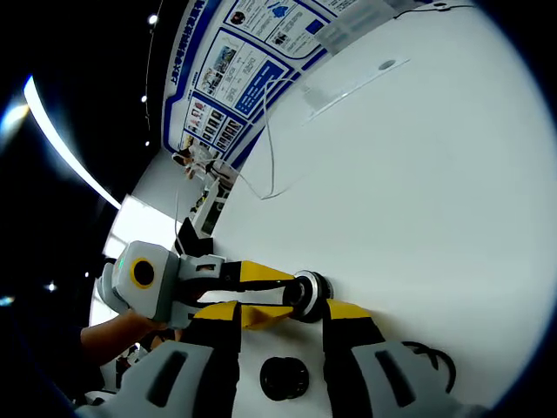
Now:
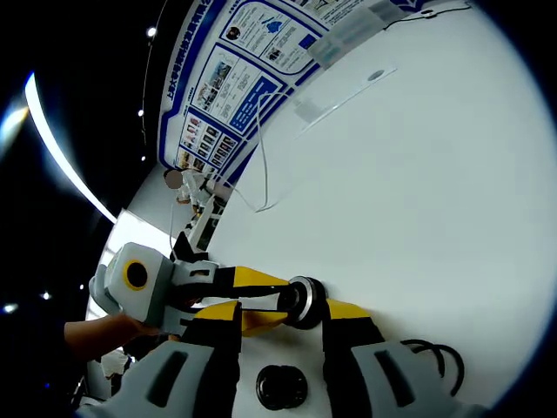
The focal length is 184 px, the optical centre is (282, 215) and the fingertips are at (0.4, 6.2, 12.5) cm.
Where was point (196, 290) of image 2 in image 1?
[203, 284]
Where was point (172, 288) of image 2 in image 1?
[179, 283]
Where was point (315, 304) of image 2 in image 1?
[320, 300]
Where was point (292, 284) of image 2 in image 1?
[298, 278]
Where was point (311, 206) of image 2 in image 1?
[318, 197]
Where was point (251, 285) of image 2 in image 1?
[256, 279]
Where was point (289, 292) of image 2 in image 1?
[294, 286]
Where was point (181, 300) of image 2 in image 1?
[189, 294]
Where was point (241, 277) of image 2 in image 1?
[247, 272]
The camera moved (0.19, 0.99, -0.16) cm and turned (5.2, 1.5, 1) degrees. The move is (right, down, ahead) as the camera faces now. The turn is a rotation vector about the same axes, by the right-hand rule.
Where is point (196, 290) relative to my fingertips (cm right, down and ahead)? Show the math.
Match in image 1: (203, 284)
Lens distortion: too large to triangulate
Estimated depth ~ 15.1 cm
Right of the camera ~ -8.1 cm
Down from the camera ~ 7.1 cm
Offset = (right, down, depth) - fingertips = (-8.1, 7.1, 15.1) - (0.4, 6.2, 12.5) = (-8.5, 0.9, 2.6) cm
Between the fingers? no
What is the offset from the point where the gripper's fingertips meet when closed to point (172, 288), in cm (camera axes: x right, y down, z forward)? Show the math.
Match in image 1: (179, 283)
Lens distortion: too large to triangulate
Estimated depth ~ 15.1 cm
Right of the camera ~ -11.0 cm
Down from the camera ~ 7.3 cm
Offset = (right, down, depth) - fingertips = (-11.0, 7.3, 15.1) - (0.4, 6.2, 12.5) = (-11.4, 1.1, 2.6) cm
Between the fingers? no
